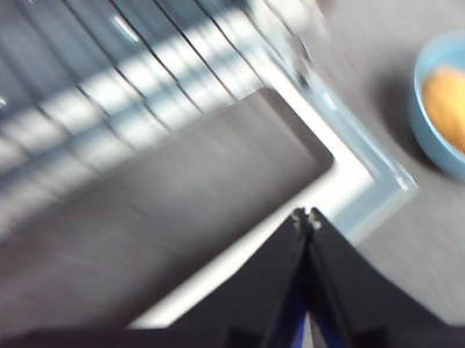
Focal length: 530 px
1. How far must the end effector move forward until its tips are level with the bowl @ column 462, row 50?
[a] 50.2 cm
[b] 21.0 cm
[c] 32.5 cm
[c]
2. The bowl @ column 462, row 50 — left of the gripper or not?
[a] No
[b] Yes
[a]
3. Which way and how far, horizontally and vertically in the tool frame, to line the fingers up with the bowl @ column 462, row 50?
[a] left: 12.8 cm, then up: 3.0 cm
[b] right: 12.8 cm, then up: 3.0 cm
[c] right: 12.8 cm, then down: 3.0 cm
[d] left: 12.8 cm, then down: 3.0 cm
[c]
